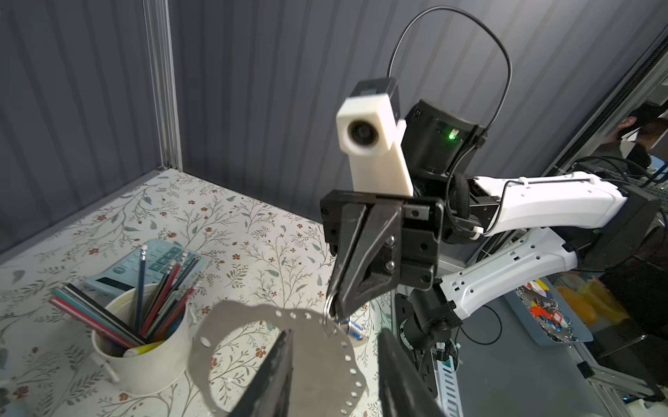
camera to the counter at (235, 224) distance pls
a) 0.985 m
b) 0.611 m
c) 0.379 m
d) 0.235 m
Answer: b
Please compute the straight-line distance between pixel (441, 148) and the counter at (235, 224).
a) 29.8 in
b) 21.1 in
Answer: b
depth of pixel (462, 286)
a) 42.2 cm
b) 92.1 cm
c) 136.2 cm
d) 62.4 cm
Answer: a
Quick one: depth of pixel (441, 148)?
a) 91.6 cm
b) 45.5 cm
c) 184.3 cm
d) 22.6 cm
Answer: d
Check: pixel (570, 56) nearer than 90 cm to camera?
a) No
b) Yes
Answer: b
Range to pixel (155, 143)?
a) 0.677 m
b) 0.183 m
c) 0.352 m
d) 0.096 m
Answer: a
